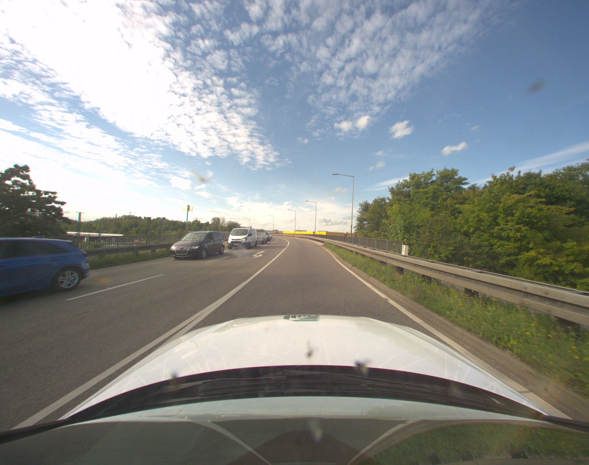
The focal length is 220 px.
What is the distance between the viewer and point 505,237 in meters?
11.5

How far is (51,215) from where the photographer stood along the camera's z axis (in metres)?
12.1

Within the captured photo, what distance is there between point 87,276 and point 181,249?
19.3 feet

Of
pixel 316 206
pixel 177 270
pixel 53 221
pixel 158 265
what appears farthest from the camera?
pixel 316 206

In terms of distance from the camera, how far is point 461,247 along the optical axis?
11.1 meters

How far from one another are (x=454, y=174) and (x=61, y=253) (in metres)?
29.8

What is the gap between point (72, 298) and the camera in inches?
203

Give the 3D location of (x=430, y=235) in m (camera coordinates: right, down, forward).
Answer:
(6.96, 0.23, 11.65)

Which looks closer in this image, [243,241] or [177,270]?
[177,270]

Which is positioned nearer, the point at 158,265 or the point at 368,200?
the point at 158,265

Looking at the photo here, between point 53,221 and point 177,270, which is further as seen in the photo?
point 53,221

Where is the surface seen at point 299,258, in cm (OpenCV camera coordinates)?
(7, 157, 1262)

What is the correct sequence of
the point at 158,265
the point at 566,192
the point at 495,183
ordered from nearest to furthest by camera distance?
the point at 158,265 → the point at 495,183 → the point at 566,192

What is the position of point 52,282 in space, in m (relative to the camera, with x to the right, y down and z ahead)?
(-6.14, 1.26, 5.49)

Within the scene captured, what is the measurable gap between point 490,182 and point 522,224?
4643 millimetres

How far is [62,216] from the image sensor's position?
13190 millimetres

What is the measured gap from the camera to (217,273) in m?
8.27

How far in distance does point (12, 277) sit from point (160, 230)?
4745 centimetres

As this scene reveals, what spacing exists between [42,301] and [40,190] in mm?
14462

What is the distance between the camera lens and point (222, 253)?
15.5 m

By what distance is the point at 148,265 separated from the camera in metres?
10.4

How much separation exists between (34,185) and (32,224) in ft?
7.99

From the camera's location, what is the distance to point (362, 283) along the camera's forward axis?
637cm
